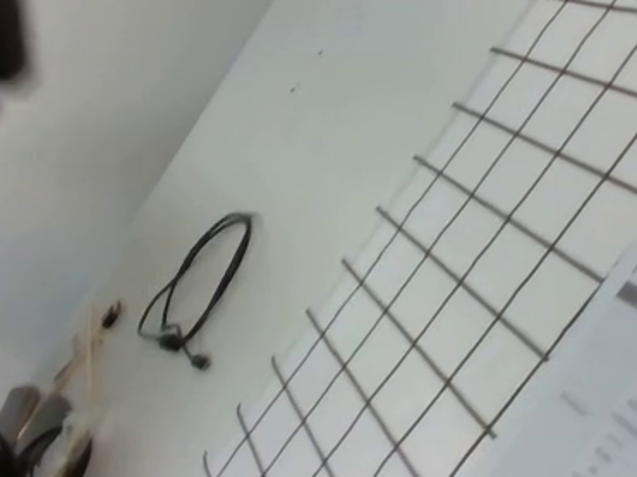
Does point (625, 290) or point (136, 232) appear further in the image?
point (136, 232)

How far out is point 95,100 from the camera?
122.3 centimetres

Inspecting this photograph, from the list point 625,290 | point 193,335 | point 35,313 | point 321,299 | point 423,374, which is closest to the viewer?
point 625,290

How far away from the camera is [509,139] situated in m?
0.563

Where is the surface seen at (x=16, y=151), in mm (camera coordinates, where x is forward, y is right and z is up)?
(1222, -348, 99)

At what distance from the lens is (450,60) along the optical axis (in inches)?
27.20

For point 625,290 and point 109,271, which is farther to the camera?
point 109,271

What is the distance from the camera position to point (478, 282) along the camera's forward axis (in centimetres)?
51.0

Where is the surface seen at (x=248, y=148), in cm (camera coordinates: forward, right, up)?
(98.3, -6.6, 8.4)

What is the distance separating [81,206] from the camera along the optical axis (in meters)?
1.262

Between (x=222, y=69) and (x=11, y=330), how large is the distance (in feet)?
1.361

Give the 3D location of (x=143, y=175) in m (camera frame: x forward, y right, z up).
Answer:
(1.265, -0.210, 0.075)

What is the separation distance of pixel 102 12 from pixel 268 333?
616 millimetres

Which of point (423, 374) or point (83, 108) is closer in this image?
point (423, 374)

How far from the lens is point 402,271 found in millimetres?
585

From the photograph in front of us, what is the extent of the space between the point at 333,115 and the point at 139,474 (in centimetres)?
31.4

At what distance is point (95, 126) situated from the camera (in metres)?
1.233

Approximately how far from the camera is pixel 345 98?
827 millimetres

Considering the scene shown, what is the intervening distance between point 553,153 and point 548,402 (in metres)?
0.163

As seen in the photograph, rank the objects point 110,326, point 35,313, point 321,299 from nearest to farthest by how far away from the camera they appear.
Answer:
1. point 321,299
2. point 110,326
3. point 35,313

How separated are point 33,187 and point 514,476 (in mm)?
959

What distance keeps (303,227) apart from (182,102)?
0.534m

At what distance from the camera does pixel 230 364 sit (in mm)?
729
